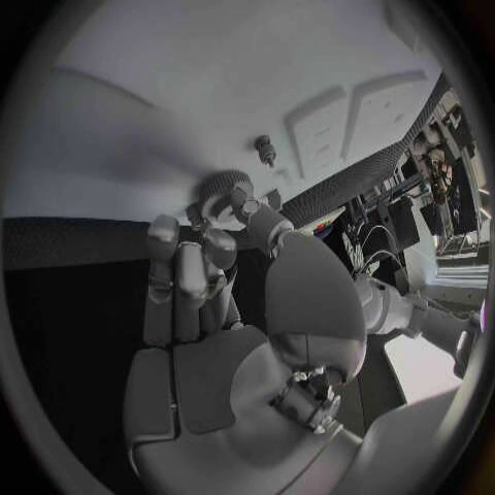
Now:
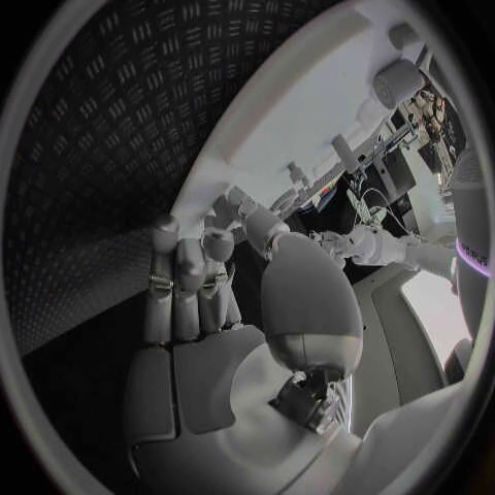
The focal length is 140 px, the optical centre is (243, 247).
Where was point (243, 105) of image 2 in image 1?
out of view
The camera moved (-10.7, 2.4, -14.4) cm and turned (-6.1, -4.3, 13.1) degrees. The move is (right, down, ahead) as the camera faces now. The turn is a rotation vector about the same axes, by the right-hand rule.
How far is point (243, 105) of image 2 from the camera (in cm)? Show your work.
In image 1: out of view, so can't triangulate
Depth ≈ 5.6 cm
